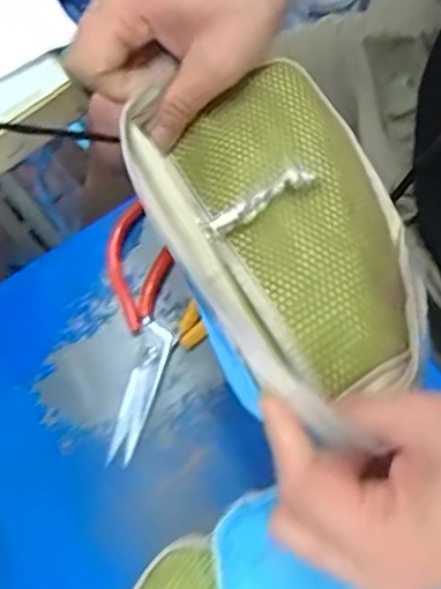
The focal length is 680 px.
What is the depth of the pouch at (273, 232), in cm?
34.1
